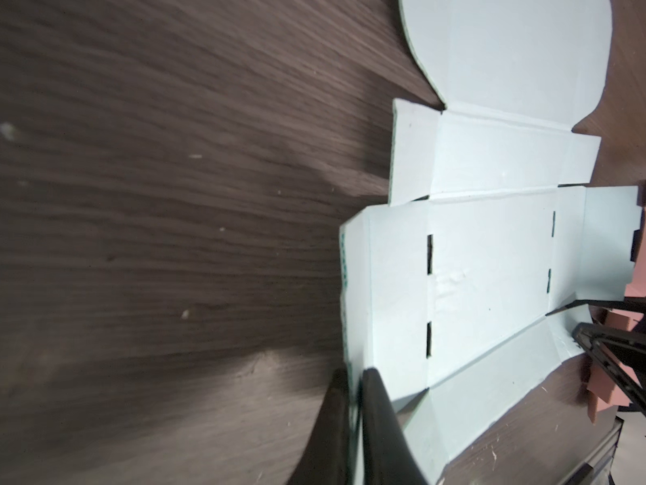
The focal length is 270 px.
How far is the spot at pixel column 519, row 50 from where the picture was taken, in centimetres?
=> about 13.2 cm
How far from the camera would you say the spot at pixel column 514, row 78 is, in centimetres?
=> about 13.5 cm
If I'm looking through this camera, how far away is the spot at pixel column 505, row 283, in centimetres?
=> about 16.9 cm
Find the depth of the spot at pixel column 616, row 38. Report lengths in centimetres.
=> about 19.4 cm
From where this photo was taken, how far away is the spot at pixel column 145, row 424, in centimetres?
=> about 9.6 cm
